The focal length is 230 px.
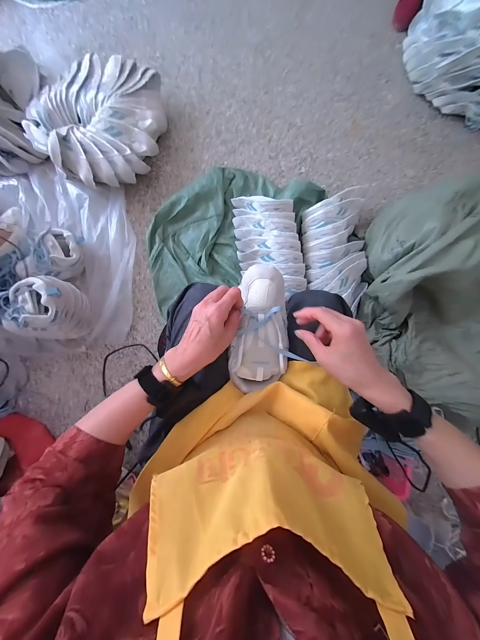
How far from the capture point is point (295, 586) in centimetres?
17.1

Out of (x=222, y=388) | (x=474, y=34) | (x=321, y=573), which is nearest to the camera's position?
(x=321, y=573)

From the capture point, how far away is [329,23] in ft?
3.059

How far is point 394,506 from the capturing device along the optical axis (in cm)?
35.0

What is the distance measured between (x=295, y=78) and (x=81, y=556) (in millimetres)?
1430

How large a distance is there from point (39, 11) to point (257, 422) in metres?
1.744

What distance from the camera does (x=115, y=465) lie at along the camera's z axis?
28.9 centimetres

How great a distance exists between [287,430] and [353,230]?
0.757 metres

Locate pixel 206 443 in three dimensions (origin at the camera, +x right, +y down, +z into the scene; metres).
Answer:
(-0.052, 0.193, 0.354)

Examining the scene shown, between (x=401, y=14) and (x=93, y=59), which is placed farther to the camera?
(x=401, y=14)

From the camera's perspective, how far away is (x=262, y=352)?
39.0 cm

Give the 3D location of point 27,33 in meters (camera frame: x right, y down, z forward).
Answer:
(-0.858, -1.155, 0.912)

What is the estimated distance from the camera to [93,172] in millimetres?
730

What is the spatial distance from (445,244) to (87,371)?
112.6 cm

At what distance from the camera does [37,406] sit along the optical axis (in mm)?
757

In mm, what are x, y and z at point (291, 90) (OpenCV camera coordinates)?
(205, -916, 903)

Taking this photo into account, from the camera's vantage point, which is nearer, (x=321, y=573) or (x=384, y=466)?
(x=321, y=573)

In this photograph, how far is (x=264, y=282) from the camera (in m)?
0.387

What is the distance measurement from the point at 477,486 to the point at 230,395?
319 mm

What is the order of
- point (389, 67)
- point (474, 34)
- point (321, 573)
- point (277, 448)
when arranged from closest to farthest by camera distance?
point (321, 573), point (277, 448), point (474, 34), point (389, 67)

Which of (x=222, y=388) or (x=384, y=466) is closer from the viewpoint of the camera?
(x=222, y=388)

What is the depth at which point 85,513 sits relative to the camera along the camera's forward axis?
232 millimetres

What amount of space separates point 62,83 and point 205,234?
0.669 meters
